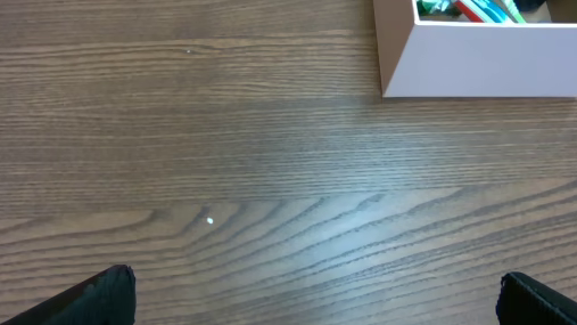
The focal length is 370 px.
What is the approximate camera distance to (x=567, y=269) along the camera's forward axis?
0.275m

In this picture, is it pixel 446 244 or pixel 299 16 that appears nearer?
pixel 446 244

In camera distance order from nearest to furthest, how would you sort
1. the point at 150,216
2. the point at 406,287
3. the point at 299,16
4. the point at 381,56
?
the point at 406,287 < the point at 150,216 < the point at 381,56 < the point at 299,16

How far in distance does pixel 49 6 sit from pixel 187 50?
0.479 ft

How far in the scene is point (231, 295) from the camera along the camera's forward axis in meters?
0.281

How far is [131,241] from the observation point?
0.297m

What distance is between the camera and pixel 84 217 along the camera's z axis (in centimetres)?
30.4

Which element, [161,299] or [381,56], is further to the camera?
[381,56]

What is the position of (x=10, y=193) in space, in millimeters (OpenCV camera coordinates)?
(-220, 24, 312)

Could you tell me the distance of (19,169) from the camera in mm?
319

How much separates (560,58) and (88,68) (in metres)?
0.398

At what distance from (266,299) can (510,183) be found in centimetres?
22.2

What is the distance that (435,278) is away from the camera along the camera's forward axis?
27.8 centimetres

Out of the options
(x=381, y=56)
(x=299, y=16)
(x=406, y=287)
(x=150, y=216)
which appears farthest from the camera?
(x=299, y=16)

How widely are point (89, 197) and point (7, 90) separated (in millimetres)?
132

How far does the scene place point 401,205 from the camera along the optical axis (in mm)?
297

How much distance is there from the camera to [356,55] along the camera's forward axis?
0.344 metres

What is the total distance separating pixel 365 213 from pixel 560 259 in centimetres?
16.0

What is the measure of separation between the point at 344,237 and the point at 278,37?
0.197 m

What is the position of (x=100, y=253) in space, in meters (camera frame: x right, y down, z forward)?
(-0.142, 0.069, 0.294)

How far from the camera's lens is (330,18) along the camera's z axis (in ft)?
1.178

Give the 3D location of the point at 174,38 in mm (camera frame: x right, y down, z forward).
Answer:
(-107, -117, 356)

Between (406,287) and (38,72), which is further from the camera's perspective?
(38,72)
